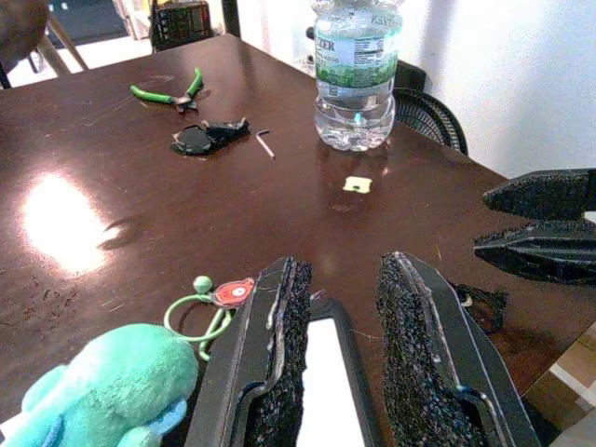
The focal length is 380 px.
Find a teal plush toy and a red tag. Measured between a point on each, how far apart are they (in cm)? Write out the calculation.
Teal plush toy: at (103, 391), depth ≈ 16.5 cm
Red tag: at (219, 298), depth ≈ 25.1 cm
Offset across the image ≈ 4.0 cm
Depth offset = 25.1 - 16.5 = 8.6 cm
Straight-line distance = √(offset across the image² + depth offset²) = √(4.0² + 8.6²) = 9.5 cm
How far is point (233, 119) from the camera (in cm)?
43.6
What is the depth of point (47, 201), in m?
0.34
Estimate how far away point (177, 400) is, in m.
0.18
